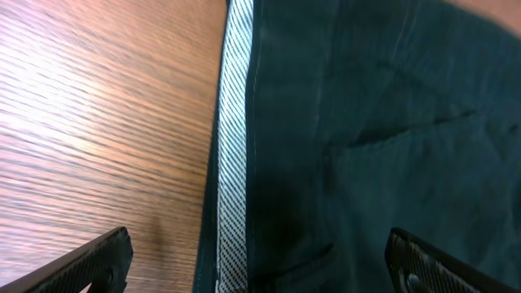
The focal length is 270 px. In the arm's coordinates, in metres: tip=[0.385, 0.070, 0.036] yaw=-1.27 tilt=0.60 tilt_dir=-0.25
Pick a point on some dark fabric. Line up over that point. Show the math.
Dark fabric: at (384, 85)
Where the gripper would land: (227, 213)
Offset right in the picture ≈ 0.112 m
Offset up in the picture ≈ 0.083 m
Picture right, in the arm's axes = (cos(yaw), sin(yaw)) = (cos(-1.27), sin(-1.27)) = (0.296, -0.955)
Picture up, in the arm's axes = (-sin(yaw), cos(yaw)) = (0.955, 0.296)
Move = offset right × picture right + offset up × picture up = 0.112 × (0.296, -0.955) + 0.083 × (0.955, 0.296) = (0.112, -0.082) m
Goal = tip + move = (0.385, 0.070) + (0.112, -0.082) = (0.497, -0.012) m
Distance to move = √(0.112² + (-0.082)²) = 0.139 m
Lined up already (within 0.02 m)? 0.139 ≥ 0.02, so no
